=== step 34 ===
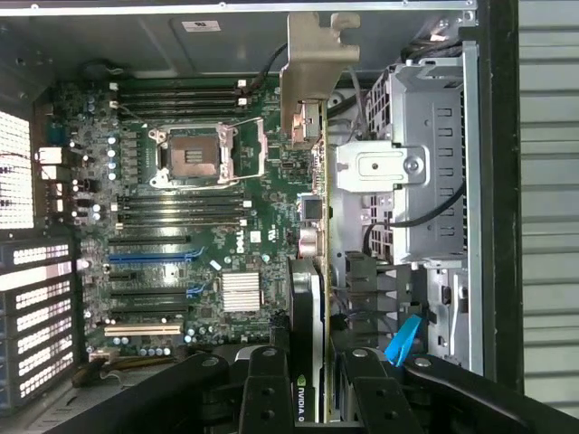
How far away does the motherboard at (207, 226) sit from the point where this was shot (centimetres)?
41.5 cm
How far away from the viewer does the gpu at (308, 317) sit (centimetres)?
13.1 cm
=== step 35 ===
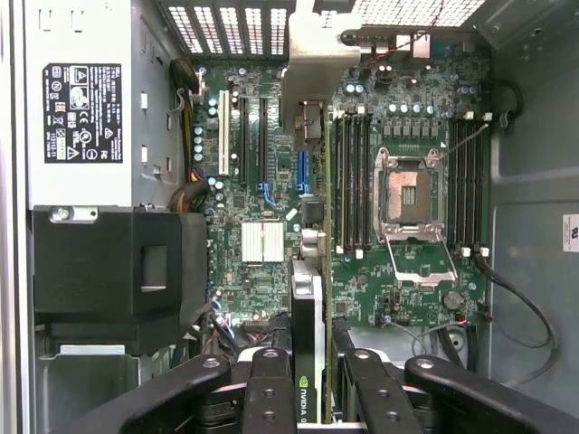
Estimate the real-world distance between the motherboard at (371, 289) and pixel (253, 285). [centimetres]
12.8 cm
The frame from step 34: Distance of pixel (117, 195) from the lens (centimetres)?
40.8 cm
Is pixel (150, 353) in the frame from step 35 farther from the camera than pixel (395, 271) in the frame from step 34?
no
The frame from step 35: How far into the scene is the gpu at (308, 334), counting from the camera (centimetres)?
12.8 cm
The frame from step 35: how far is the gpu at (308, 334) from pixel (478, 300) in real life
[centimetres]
33.9 cm
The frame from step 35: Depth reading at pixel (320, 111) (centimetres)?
13.8 cm
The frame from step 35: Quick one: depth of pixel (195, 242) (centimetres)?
30.9 cm
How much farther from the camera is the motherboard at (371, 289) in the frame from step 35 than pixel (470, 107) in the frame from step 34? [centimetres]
11.6 cm
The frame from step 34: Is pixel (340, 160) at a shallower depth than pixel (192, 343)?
yes
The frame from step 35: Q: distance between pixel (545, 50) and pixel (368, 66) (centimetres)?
15.6 cm
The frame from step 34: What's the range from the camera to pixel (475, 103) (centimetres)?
27.3 cm
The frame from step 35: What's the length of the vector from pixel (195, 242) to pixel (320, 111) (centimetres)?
20.4 cm
